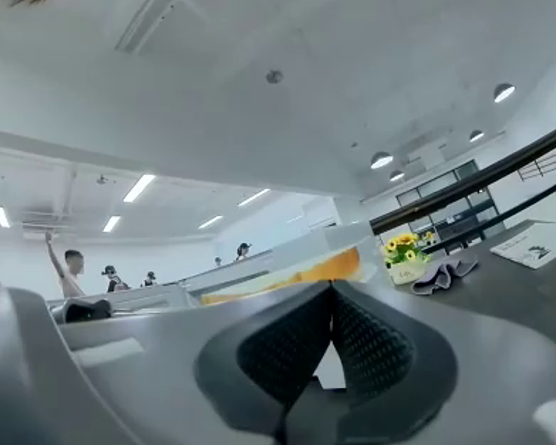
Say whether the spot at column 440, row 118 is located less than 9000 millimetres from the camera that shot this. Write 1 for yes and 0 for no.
1
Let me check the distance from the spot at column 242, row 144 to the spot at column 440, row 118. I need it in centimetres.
488.1 centimetres
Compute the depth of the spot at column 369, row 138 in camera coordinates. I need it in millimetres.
4523 millimetres
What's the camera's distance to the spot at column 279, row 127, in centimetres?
369.8 centimetres
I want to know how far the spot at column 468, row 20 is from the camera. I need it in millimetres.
1570 millimetres
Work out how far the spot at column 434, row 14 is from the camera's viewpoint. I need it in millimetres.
1664 millimetres
